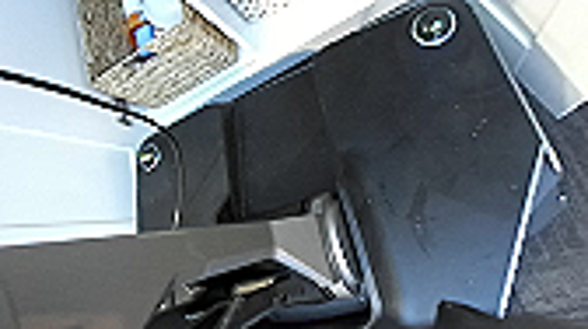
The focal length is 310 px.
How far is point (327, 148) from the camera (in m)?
0.485
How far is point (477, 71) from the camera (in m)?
0.384
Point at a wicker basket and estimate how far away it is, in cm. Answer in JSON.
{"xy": [194, 50], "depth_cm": 69.9}
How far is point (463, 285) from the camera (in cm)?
34.5
